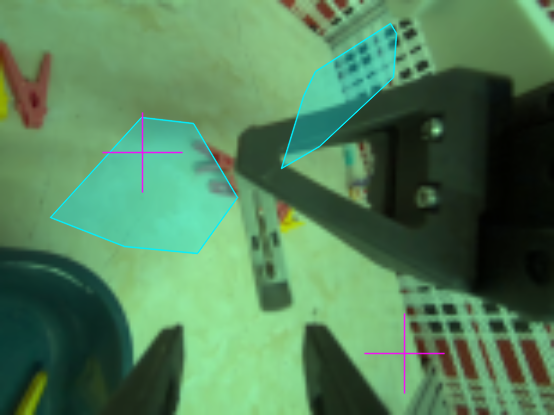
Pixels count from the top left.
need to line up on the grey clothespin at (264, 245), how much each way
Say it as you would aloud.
eight millimetres to the right, twenty-three millimetres up
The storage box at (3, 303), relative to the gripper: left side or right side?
left
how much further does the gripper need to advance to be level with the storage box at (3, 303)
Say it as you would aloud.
forty-five millimetres
